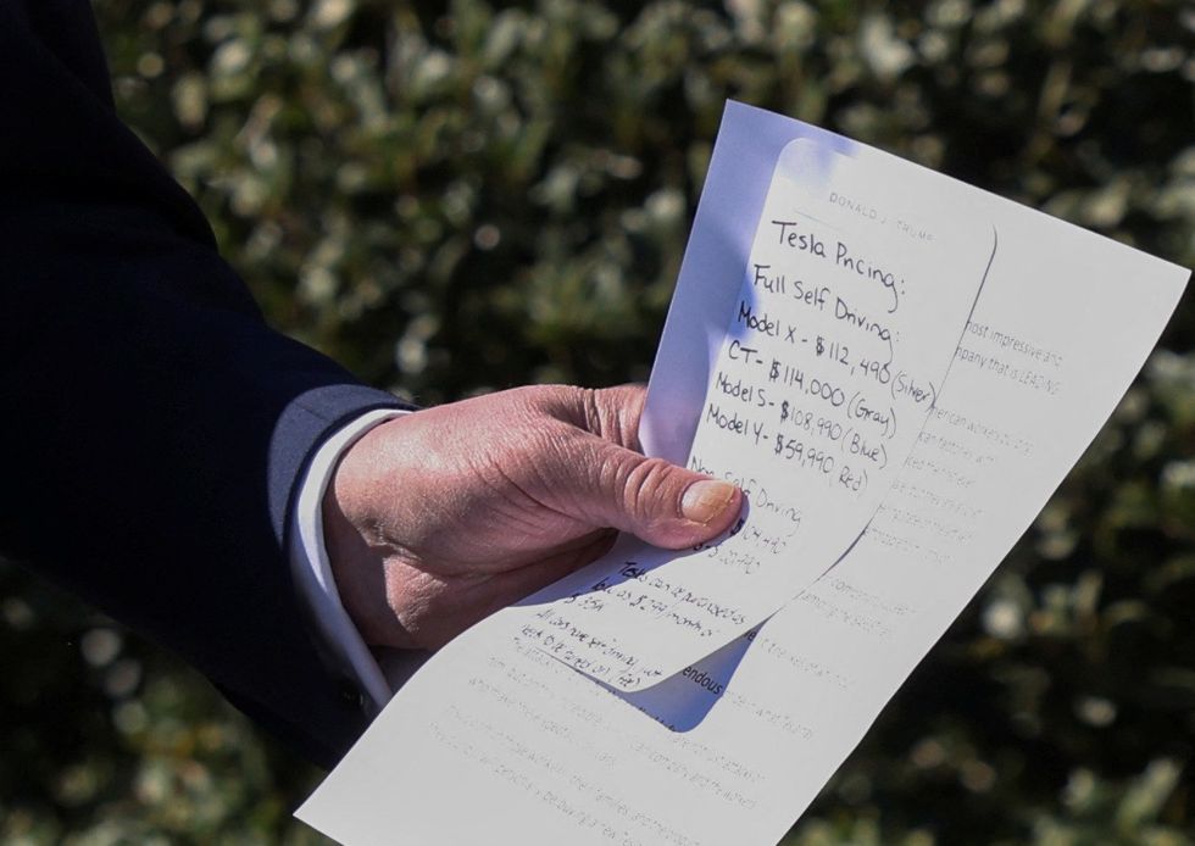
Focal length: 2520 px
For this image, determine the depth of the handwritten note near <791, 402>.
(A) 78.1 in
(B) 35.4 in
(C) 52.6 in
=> (B)
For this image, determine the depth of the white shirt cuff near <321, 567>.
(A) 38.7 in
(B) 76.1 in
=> (A)
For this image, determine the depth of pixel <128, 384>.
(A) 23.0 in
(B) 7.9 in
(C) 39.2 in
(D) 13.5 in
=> (C)
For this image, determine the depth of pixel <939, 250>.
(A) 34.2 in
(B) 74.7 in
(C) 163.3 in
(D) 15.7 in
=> (A)
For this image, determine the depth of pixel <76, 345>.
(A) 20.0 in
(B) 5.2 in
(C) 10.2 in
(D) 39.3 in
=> (D)
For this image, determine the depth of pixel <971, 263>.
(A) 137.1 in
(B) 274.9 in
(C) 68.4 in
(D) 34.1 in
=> (D)
